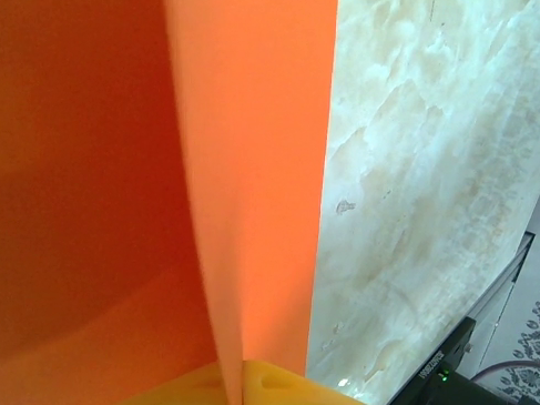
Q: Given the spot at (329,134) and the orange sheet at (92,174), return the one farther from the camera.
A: The spot at (329,134).
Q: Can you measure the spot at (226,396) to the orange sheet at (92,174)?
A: About 4.8 centimeters.
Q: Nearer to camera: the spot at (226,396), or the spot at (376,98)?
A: The spot at (226,396).
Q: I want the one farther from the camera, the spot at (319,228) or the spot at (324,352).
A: The spot at (324,352).
